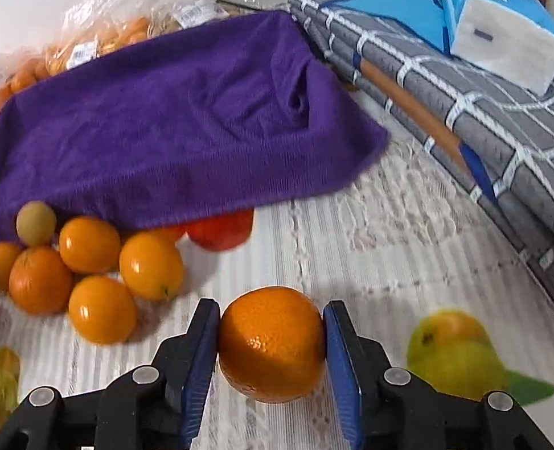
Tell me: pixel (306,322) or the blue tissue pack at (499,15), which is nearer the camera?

pixel (306,322)

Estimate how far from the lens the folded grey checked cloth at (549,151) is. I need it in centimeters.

15.3 cm

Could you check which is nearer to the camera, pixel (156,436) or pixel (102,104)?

pixel (156,436)

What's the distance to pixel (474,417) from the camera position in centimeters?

6.3 cm

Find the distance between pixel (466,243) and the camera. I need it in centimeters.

15.9 cm

